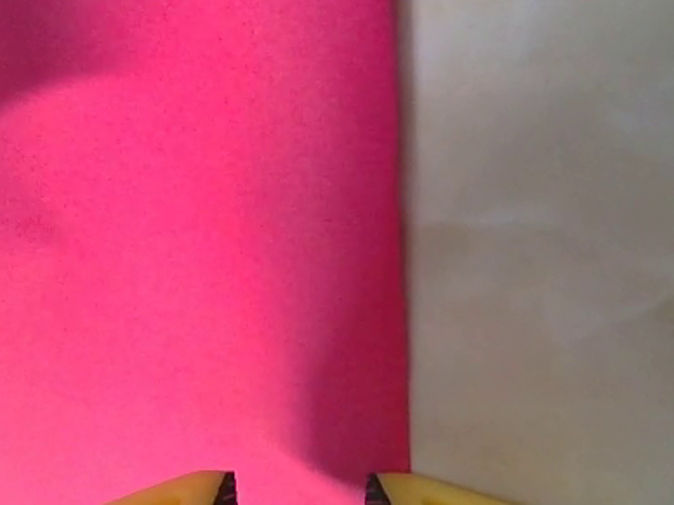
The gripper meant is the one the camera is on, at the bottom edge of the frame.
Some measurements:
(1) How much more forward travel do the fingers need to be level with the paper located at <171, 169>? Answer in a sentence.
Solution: Only counting the approach direction, the paper located at <171, 169> is forward of the fingertip plane by 27 mm.
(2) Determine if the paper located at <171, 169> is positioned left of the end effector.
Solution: yep
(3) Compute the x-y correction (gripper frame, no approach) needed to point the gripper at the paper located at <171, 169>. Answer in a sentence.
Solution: In the gripper's frame, pointing the fingers straight at the paper located at <171, 169> calls for a shift of 20 mm to the left and 39 mm up.
